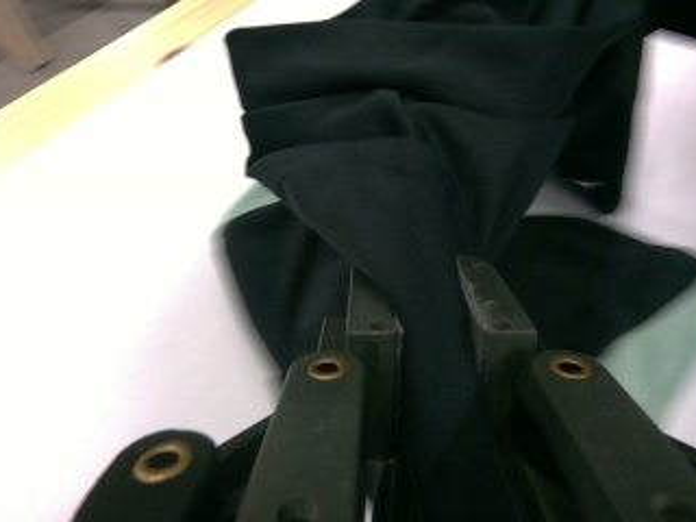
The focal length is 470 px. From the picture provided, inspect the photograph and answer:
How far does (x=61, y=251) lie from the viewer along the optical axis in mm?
319

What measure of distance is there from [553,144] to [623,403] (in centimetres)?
13.1

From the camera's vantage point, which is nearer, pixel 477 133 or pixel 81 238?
pixel 477 133

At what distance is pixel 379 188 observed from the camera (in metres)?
0.129

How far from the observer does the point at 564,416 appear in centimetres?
5.8

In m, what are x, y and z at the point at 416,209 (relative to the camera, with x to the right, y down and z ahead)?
(0.018, -0.013, 0.120)

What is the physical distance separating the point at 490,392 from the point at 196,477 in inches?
1.86

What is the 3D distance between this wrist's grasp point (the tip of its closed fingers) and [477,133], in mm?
76

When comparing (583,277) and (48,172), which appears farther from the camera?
(48,172)

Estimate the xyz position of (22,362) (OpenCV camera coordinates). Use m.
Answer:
(-0.181, 0.056, 0.275)

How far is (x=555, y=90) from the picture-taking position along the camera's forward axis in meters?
0.166

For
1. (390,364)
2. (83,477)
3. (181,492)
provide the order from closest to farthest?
(181,492) → (390,364) → (83,477)

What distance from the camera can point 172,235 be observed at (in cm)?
32.3

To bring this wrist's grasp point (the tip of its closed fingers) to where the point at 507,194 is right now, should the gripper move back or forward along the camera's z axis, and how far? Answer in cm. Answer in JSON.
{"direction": "forward", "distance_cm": 4.8}

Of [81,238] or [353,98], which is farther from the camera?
[81,238]

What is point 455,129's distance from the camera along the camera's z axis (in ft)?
0.527

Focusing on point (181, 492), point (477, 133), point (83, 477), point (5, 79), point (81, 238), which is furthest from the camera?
point (5, 79)

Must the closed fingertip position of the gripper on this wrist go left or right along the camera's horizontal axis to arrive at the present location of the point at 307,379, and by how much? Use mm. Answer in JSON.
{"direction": "left", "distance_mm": 23}

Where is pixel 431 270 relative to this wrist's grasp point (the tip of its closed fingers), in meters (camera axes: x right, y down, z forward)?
(0.000, -0.005, -0.014)

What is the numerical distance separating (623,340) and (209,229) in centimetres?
26.5

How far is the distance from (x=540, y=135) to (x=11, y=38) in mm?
2041

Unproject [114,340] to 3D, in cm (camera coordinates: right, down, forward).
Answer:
(-13.4, 4.6, 28.1)

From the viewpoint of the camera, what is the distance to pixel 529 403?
0.067 m

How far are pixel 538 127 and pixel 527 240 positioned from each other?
12.0 centimetres

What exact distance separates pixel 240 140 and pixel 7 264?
17.5 centimetres

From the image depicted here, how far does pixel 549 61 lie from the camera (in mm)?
163

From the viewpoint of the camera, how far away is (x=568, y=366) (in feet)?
0.230
